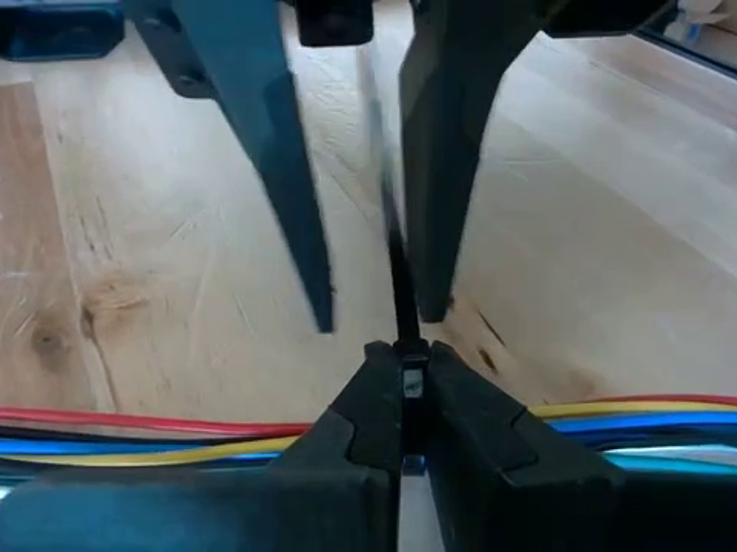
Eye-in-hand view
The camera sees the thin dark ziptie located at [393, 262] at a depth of 15cm.
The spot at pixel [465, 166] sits 10cm from the camera.
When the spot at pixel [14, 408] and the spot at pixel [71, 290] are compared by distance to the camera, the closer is the spot at pixel [14, 408].
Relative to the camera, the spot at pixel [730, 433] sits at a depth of 11cm.
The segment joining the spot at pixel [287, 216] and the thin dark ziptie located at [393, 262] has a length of 6cm.
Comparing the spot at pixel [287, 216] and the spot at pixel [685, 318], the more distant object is the spot at pixel [685, 318].
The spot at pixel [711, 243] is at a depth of 17cm.
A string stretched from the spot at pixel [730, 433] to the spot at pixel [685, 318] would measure 4cm.
